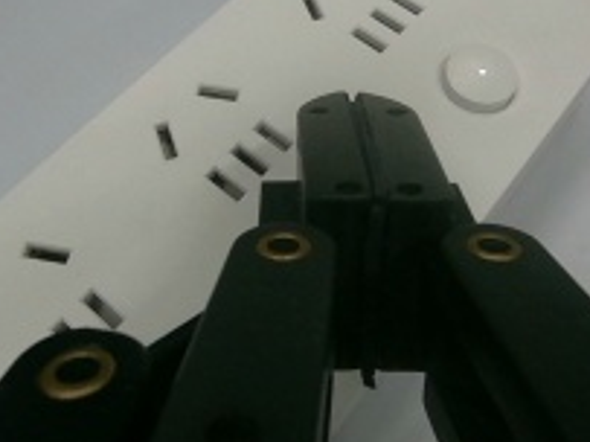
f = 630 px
shallower of the spot at (268, 219) and the spot at (489, 155) ... the spot at (268, 219)
range to the spot at (181, 74) ... 12cm
nearest pick (the spot at (440, 91), the spot at (62, 18)) ... the spot at (440, 91)
which nearer the spot at (449, 359) or the spot at (27, 228) ... the spot at (449, 359)
direct distance the spot at (268, 219)–the spot at (440, 91) ... 5cm
